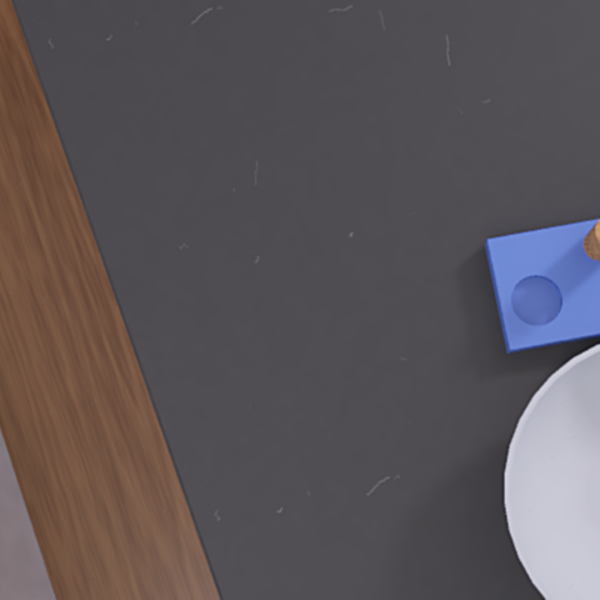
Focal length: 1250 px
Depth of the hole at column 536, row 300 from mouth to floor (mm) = 5 millimeters
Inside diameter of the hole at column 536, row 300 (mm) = 29 millimeters
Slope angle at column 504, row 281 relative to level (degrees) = 1 deg
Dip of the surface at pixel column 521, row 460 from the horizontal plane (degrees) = 59 deg
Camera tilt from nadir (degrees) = 10 deg
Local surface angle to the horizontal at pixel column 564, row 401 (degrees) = 48 deg
